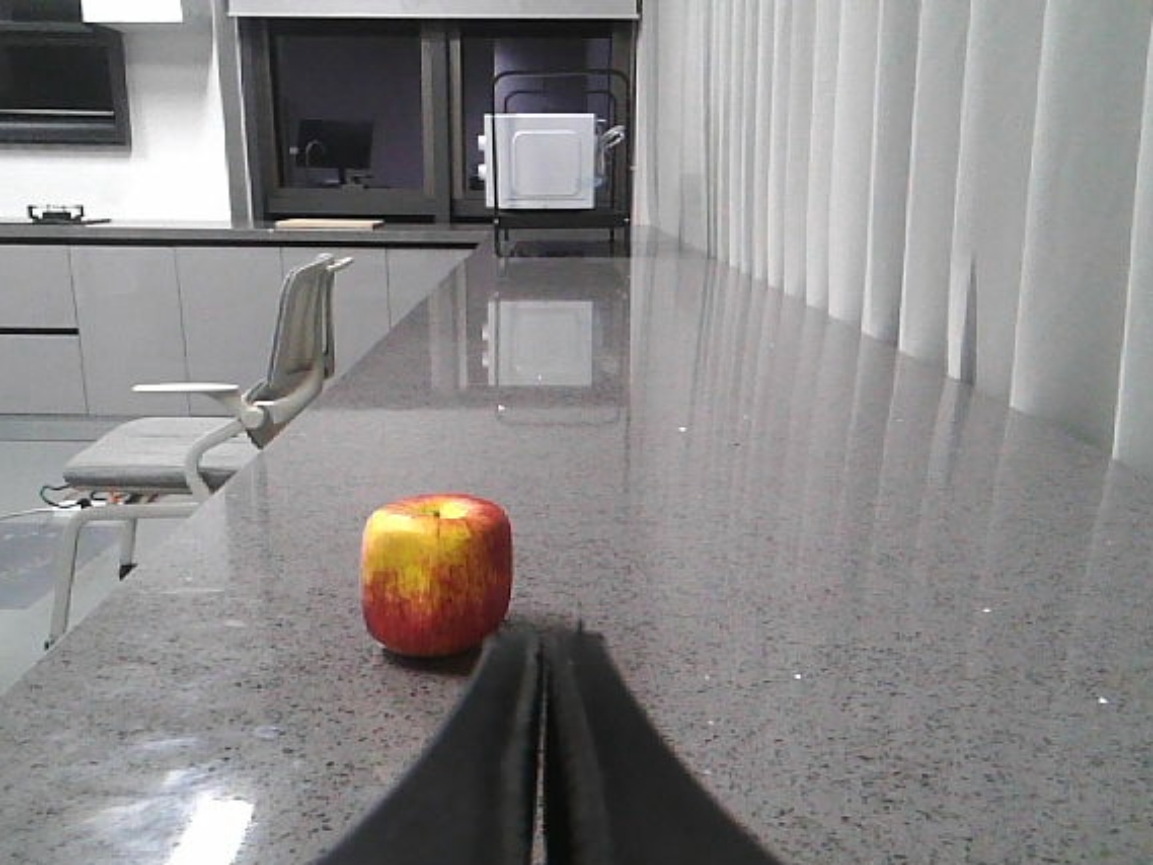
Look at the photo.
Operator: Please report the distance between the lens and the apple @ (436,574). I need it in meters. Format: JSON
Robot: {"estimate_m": 0.422}
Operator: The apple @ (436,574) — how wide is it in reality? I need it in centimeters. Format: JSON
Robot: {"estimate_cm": 6.7}
